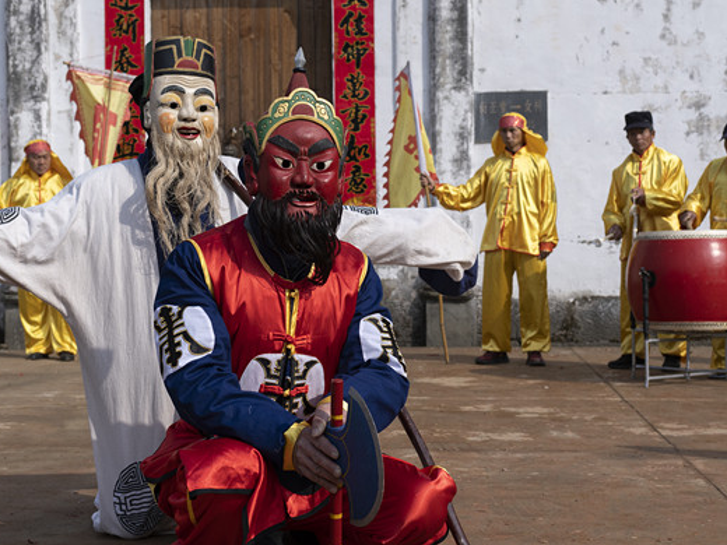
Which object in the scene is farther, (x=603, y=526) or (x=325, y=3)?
(x=325, y=3)

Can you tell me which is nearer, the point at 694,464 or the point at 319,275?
the point at 319,275

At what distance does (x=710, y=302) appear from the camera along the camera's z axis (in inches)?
289

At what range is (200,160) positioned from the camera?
3.74 metres

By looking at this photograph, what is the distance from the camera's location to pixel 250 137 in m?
3.19

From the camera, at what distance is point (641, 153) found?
29.1 feet

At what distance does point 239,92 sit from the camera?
34.0ft

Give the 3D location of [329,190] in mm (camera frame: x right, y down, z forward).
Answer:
(-92, -219, 3110)

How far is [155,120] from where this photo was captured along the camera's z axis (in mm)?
3767

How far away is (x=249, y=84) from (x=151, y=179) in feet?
22.4

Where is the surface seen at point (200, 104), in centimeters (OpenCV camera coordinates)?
(-53, -55, 378)

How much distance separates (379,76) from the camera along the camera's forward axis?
10192mm

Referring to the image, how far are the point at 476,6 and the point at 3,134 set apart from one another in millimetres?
4352

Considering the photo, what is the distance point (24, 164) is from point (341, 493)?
24.9ft

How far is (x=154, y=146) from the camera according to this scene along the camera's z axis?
375cm

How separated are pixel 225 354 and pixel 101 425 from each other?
950mm

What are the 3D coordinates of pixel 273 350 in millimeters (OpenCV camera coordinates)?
(-240, 207, 3096)

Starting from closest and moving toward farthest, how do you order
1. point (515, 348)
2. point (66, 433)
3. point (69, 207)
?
point (69, 207) → point (66, 433) → point (515, 348)

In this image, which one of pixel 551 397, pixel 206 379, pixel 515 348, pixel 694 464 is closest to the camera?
pixel 206 379

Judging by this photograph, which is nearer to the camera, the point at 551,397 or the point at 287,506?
the point at 287,506

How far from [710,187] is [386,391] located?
587 cm

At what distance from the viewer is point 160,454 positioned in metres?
3.08

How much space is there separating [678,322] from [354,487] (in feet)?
16.8
